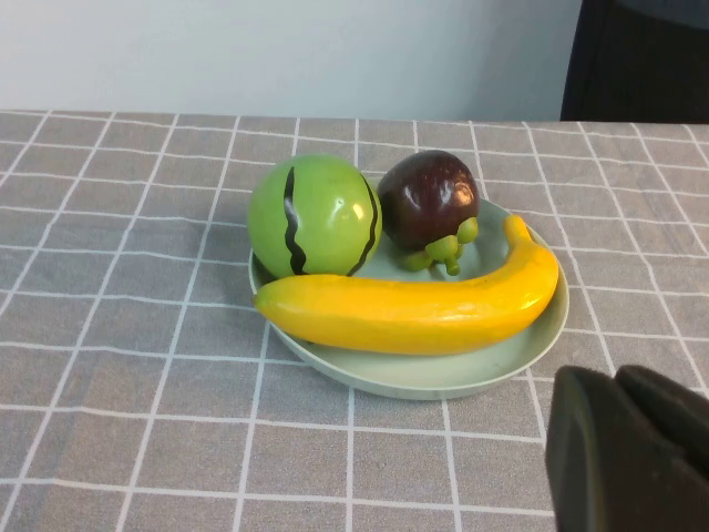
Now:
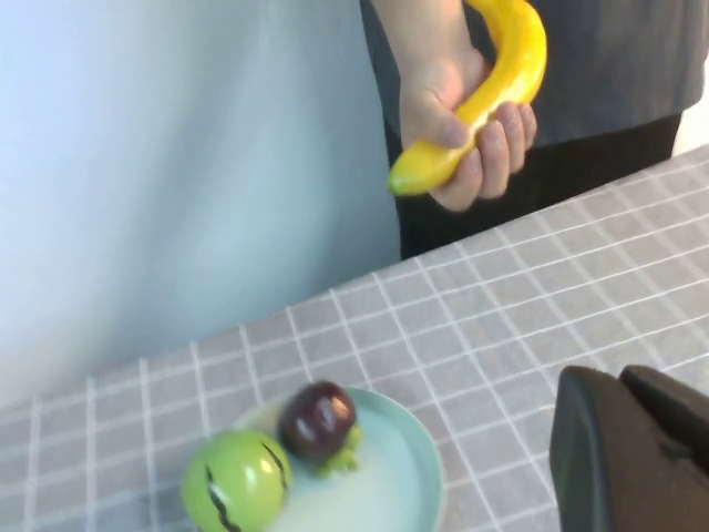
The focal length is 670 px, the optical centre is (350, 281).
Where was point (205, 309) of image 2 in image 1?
hidden
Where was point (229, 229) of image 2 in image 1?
[361, 73]
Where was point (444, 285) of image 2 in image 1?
[606, 153]
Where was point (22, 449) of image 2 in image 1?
[81, 149]
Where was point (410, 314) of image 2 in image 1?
[557, 165]
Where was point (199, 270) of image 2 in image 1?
[314, 111]
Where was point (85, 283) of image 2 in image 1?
[197, 74]
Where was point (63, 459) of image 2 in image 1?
[122, 170]
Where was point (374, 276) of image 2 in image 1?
[524, 124]
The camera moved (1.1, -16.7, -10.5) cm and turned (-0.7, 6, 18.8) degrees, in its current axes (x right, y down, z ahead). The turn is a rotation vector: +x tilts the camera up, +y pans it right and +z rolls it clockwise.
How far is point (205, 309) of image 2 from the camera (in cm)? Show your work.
Same point in image 1: hidden, so can't triangulate
Depth by eye ≈ 97.1 cm
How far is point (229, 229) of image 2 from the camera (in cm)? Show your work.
Same point in image 1: (361, 73)
Lens distortion: small
Without the rotation = (361, 73) rotated by (0.7, -6, -18.8) degrees = (222, 81)
Disparity in y = 81 - 229 = -148 px
Pixels from centre = 81 - 281 = -200 px
Depth = (focal length · move down - pixels from centre · move ahead) / disparity = (670 · (-16.7) - (-200) · (-10.5)) / (-148) = (-11189 - 2100) / (-148) = -13289 / (-148) = 89.8 cm
